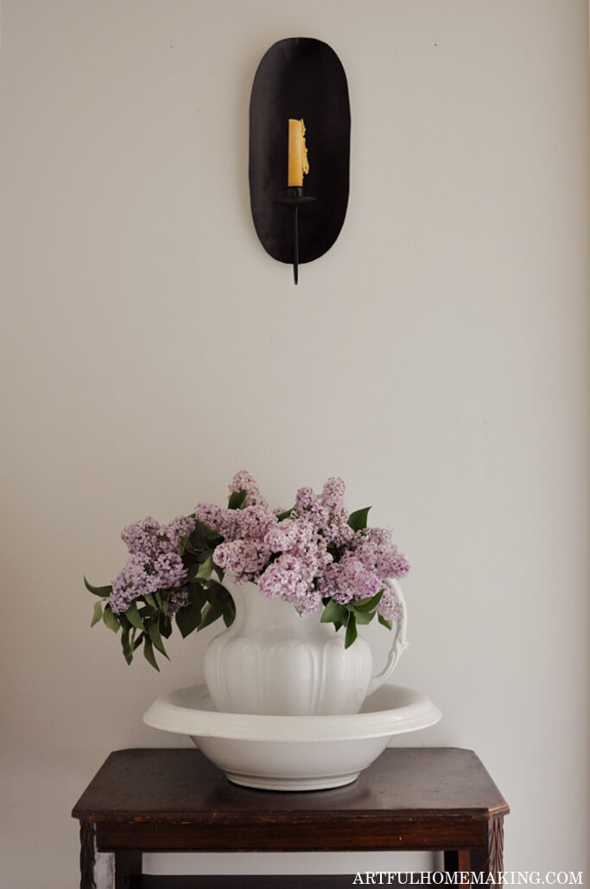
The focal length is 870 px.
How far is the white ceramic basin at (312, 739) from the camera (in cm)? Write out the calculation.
Opposite edges: (143, 720), (442, 717)
True span ≈ 37.5 cm
Span in the image = sqrt((442 - 143)^2 + (720 - 717)^2) = 299 px
Depth = focal length * true span / span in the image = 870 * 37.5 / 299 = 109.1 cm
